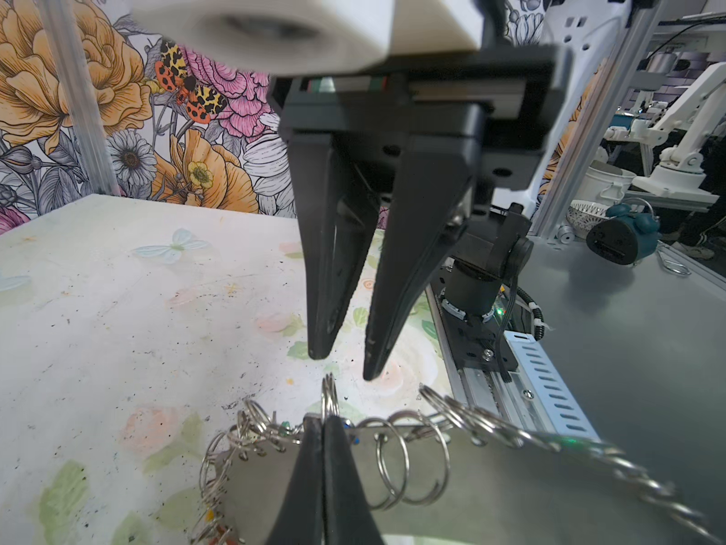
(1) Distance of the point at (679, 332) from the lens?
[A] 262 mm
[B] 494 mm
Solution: B
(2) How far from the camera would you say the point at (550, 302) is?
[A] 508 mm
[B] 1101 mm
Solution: A
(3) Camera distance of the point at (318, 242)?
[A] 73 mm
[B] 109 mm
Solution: B
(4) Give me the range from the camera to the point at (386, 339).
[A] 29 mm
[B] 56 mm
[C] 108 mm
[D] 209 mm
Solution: C
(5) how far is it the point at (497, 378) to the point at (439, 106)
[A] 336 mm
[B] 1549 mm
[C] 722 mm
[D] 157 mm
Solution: A
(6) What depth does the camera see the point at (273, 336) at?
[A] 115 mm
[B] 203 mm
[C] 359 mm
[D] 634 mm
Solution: C
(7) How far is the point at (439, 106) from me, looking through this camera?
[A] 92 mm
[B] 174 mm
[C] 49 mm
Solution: A
